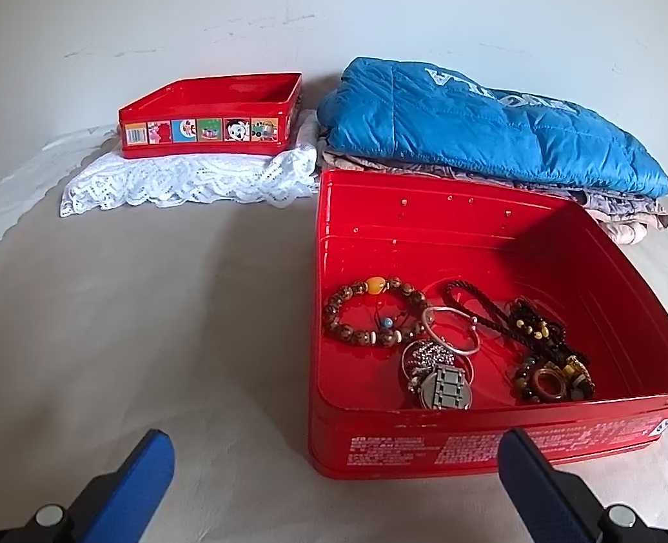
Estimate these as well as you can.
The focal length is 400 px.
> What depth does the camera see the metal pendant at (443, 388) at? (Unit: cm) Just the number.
20.8
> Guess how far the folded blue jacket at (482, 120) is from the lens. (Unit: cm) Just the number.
41.2
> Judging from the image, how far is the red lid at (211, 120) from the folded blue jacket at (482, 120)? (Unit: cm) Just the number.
31.6
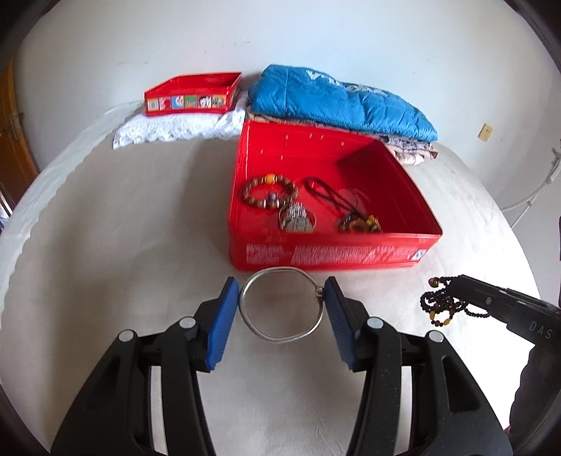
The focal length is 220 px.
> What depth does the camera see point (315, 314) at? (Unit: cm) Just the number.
20.1
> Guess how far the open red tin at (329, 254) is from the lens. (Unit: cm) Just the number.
20.7
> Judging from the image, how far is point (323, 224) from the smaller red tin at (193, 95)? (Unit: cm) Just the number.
40.8
